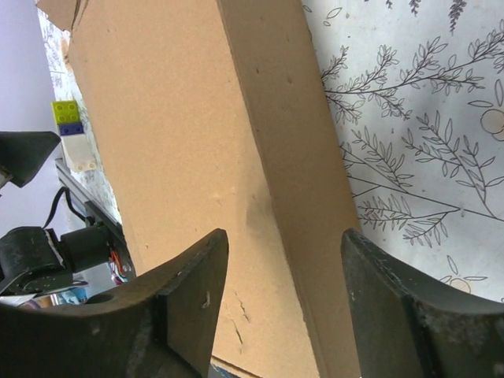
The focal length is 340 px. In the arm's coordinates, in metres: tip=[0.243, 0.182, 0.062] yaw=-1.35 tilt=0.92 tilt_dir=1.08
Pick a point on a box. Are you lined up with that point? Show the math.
Box: pixel (198, 72)
Going straight down, the gripper lands at: (286, 233)
Error right in the image ≈ -0.049 m
Error up in the image ≈ 0.067 m
Image right, in the arm's axes = (cos(yaw), sin(yaw)) = (cos(-1.35), sin(-1.35)) = (0.219, -0.976)
Image up, in the arm's axes = (-sin(yaw), cos(yaw)) = (0.976, 0.219)
Move = error right × image right + error up × image up = -0.049 × (0.219, -0.976) + 0.067 × (0.976, 0.219) = (0.055, 0.062) m
Goal = tip + move = (0.243, 0.182) + (0.055, 0.062) = (0.298, 0.244) m
Length of the move = √(0.055² + 0.062²) = 0.083 m
Lined up (within 0.02 m)? 0.083 ≥ 0.02, so no
